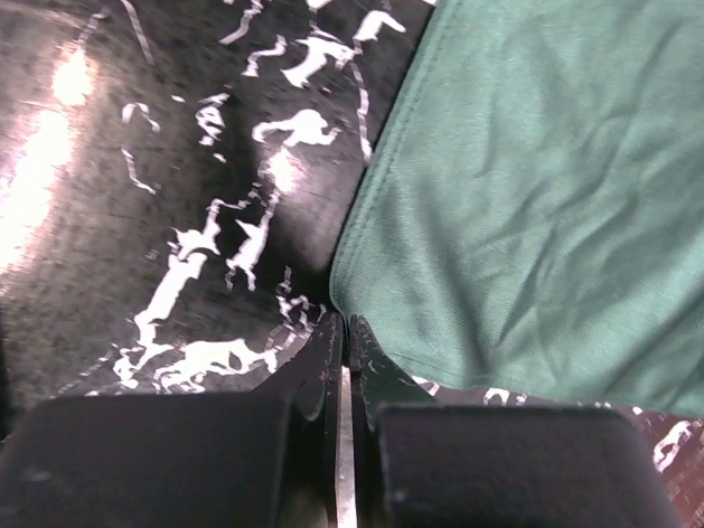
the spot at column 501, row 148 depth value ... 15cm
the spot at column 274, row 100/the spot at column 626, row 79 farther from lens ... the spot at column 626, row 79
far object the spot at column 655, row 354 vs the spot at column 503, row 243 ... the spot at column 655, row 354
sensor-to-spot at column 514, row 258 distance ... 17cm
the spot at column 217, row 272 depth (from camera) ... 13cm
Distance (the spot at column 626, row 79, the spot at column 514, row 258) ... 7cm
